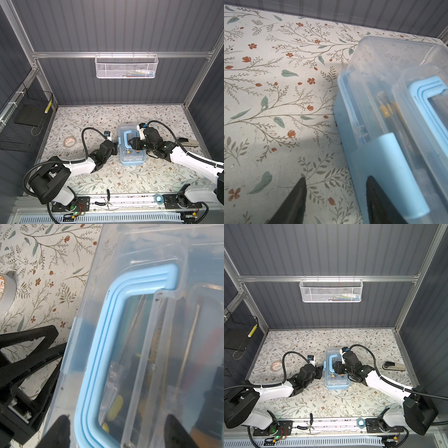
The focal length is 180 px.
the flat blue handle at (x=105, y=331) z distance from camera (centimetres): 14
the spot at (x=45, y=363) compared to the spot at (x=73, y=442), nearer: spot at (x=73, y=442)
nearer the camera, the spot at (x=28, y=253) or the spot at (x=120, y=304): spot at (x=120, y=304)
